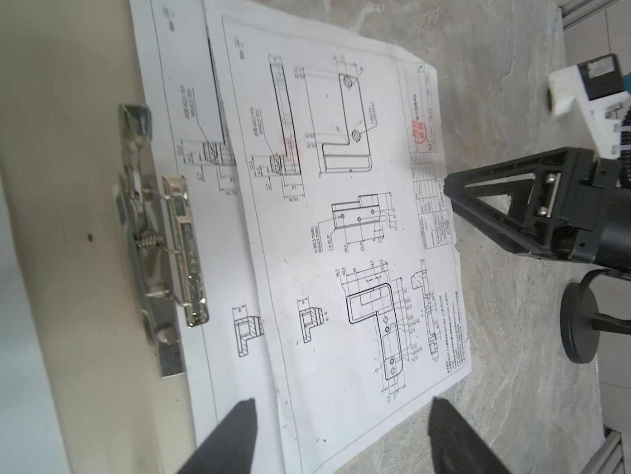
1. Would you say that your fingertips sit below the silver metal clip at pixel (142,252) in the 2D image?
Yes
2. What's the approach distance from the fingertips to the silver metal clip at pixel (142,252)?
Approximately 75 millimeters
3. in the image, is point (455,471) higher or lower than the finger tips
Lower
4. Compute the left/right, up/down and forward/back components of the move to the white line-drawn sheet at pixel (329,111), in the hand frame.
Left 9 millimeters, up 66 millimeters and forward 183 millimeters
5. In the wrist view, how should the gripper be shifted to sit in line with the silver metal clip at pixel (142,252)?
Left 101 millimeters and up 13 millimeters
